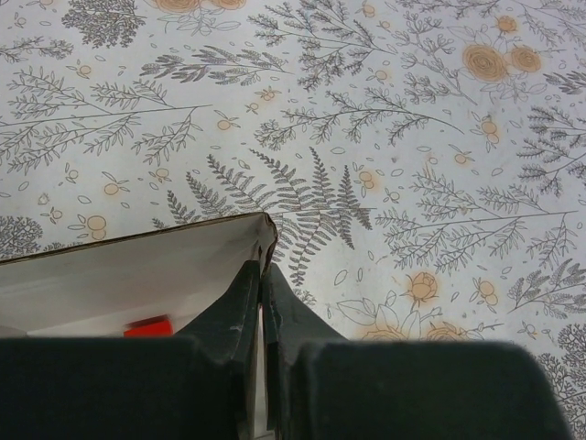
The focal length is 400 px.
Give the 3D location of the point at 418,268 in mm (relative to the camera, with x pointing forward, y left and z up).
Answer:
(269, -83, -32)

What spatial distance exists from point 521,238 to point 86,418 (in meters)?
0.318

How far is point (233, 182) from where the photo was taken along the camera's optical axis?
26.4 cm

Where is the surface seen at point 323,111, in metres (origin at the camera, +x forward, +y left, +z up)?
(0.299, -0.022, 0.081)

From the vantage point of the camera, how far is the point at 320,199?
0.894 ft

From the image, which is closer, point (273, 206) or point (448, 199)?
point (273, 206)

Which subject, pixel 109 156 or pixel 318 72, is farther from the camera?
pixel 318 72

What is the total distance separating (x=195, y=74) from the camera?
0.289 meters

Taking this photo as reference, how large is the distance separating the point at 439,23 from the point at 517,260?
8.40 inches

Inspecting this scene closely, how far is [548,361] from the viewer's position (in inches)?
10.36

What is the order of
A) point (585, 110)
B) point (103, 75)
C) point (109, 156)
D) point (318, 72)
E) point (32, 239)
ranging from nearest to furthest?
point (32, 239)
point (109, 156)
point (103, 75)
point (318, 72)
point (585, 110)

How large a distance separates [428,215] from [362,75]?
0.123m

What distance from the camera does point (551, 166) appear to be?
1.054ft

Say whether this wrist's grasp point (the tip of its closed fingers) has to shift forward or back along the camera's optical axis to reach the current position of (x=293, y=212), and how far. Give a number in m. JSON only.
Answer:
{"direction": "forward", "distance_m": 0.117}

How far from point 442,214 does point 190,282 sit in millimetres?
190

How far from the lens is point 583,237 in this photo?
0.994 feet

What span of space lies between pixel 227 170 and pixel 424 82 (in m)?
0.180

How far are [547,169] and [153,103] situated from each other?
0.301 meters

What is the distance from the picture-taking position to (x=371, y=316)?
0.251m

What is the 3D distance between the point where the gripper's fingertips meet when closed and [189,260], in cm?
2.8

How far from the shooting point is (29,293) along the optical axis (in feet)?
0.460

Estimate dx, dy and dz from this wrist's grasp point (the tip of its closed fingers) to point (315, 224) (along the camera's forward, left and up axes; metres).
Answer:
(0.117, -0.027, 0.017)

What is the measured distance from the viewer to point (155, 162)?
0.258 metres

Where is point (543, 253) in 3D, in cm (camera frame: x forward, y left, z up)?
(29.2, -17.6, -2.4)

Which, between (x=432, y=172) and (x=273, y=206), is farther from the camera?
(x=432, y=172)

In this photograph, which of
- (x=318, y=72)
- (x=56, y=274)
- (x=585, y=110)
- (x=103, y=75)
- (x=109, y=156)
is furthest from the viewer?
(x=585, y=110)

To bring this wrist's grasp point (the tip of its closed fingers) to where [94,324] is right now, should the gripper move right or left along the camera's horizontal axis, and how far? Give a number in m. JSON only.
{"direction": "left", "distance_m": 0.089}
